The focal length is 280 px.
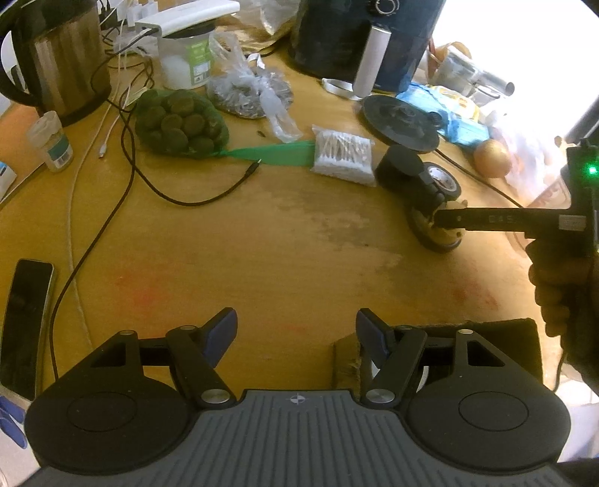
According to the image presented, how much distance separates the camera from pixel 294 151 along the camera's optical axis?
1.055 ft

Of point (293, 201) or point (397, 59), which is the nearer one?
point (293, 201)

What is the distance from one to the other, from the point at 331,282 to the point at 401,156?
17.7 centimetres

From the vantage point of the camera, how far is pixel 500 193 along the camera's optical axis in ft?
1.20

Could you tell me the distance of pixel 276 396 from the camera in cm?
6.2

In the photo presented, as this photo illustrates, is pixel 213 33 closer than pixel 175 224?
No

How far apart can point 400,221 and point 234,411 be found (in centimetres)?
29.7

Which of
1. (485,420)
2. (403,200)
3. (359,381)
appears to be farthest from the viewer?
(403,200)

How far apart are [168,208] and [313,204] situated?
0.506ft

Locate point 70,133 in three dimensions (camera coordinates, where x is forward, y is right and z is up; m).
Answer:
(0.290, -0.343, 0.179)

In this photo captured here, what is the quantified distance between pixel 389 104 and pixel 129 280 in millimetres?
442

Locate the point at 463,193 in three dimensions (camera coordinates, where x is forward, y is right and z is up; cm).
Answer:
(36.4, 24.7, 8.8)

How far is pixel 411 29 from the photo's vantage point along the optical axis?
0.31 meters

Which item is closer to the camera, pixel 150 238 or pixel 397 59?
pixel 150 238

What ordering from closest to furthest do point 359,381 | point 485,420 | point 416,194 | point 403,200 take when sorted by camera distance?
point 485,420 < point 359,381 < point 416,194 < point 403,200

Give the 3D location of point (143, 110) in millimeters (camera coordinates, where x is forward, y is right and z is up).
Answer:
(286, -197, 180)

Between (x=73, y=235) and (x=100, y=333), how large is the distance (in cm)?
11.7

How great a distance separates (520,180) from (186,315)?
22.59 inches

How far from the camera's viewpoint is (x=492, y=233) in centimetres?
34.5

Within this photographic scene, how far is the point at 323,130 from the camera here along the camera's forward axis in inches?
13.13

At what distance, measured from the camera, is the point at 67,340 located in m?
0.19

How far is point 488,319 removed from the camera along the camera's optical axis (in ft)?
0.92

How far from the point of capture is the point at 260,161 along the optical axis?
1.005 ft
